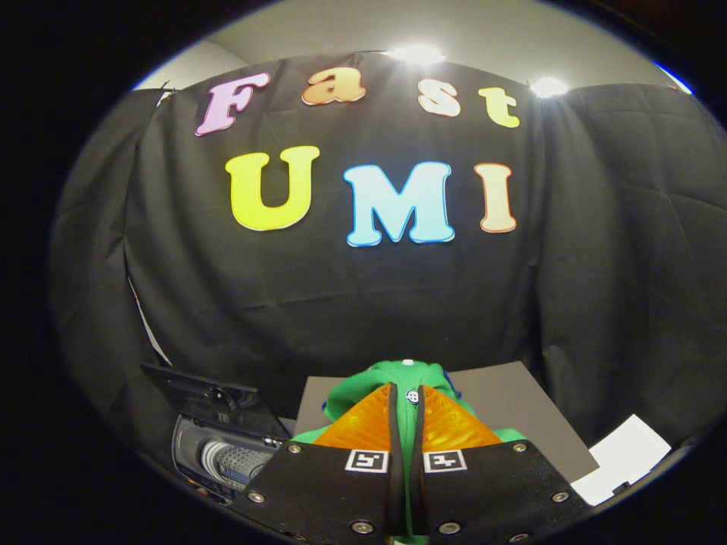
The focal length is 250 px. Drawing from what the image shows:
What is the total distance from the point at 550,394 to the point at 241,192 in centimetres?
146.6

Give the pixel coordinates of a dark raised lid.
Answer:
(203, 397)

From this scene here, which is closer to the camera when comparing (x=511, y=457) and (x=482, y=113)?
(x=511, y=457)

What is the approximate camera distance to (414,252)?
820 millimetres

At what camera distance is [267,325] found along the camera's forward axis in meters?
0.828

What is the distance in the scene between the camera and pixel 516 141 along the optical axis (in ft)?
2.407

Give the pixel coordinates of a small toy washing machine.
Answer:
(226,454)

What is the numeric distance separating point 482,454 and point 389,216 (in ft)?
2.590

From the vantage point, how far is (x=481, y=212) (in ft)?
2.602

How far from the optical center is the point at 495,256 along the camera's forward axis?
83.3cm

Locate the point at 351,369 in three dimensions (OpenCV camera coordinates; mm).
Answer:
(-60, 438, 916)

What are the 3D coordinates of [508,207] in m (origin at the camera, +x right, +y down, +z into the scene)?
(0.533, -0.296, 0.791)

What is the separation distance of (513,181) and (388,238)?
1.840 ft

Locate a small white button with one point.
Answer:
(414, 397)

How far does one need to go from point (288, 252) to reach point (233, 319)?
344 millimetres

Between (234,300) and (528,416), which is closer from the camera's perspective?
(528,416)

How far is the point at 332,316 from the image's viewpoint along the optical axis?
860 millimetres

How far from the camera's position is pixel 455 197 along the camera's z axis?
776 mm

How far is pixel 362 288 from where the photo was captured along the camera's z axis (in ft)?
2.778

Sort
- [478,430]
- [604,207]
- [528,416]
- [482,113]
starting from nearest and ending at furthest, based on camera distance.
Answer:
[478,430] → [528,416] → [604,207] → [482,113]

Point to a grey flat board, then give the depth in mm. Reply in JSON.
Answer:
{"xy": [520, 409], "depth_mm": 257}
